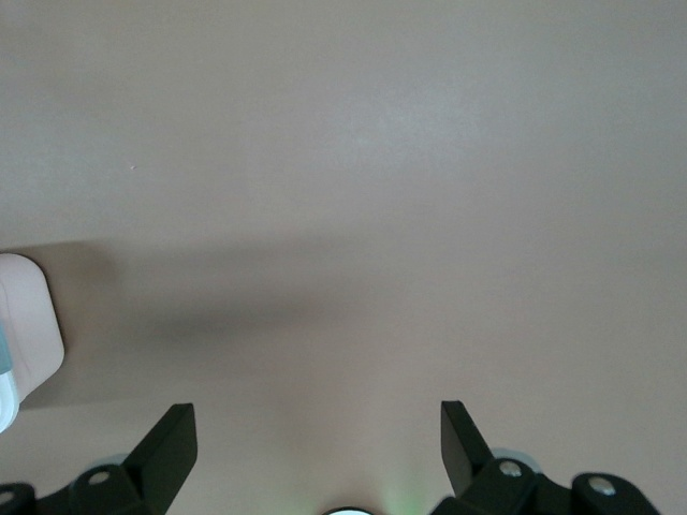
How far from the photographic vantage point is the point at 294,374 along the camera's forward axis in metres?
0.648

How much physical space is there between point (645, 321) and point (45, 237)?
2.981ft

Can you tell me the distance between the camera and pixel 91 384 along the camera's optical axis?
65.4 centimetres

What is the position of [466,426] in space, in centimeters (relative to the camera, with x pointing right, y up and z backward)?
(3.7, -5.1, -12.7)

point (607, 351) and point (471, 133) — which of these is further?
point (607, 351)

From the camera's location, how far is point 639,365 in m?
0.642

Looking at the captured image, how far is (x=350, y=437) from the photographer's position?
2.197 ft

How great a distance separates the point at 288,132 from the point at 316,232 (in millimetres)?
144

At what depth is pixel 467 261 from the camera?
610mm

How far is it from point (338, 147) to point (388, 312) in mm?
252

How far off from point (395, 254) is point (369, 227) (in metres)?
0.055

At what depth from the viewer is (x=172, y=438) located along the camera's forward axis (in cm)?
12.9

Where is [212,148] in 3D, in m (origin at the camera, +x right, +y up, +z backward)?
(-0.188, 0.155, -0.579)

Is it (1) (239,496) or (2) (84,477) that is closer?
(2) (84,477)

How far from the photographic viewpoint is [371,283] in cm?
61.8

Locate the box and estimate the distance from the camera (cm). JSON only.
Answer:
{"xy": [27, 323], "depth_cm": 54.6}

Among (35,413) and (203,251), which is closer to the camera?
(203,251)

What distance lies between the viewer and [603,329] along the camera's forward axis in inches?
24.81
